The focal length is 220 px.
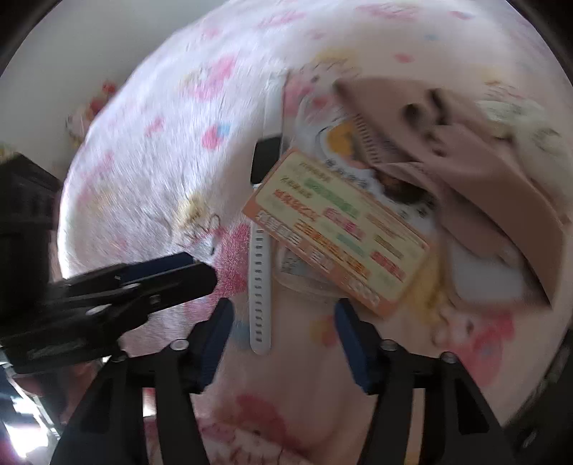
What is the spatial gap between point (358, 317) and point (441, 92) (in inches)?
6.23

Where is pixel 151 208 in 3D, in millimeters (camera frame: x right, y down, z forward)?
(-110, -31, 161)

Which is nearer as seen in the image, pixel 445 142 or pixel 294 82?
pixel 445 142

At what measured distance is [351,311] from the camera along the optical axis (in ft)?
0.318

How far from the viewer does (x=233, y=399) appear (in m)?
0.112

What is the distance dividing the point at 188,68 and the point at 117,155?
0.146m

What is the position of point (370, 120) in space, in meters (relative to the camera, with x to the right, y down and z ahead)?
(0.052, -0.075, 0.111)

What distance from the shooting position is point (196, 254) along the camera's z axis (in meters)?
0.136

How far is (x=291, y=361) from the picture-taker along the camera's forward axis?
0.351ft

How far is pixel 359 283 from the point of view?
10.1 centimetres

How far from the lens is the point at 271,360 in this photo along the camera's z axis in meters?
0.110

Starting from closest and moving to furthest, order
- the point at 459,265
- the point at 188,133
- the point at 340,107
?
the point at 459,265
the point at 340,107
the point at 188,133

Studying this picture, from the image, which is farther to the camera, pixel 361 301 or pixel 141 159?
pixel 141 159

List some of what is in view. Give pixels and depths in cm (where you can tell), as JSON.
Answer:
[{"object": "strap", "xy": [259, 279], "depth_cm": 12.0}, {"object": "card", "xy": [340, 233], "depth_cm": 10.8}, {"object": "cloth", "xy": [472, 161]}]

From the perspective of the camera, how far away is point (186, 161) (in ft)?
0.514

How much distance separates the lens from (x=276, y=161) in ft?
0.419

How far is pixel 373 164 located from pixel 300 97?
0.248ft

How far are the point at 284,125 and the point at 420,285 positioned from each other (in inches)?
4.94
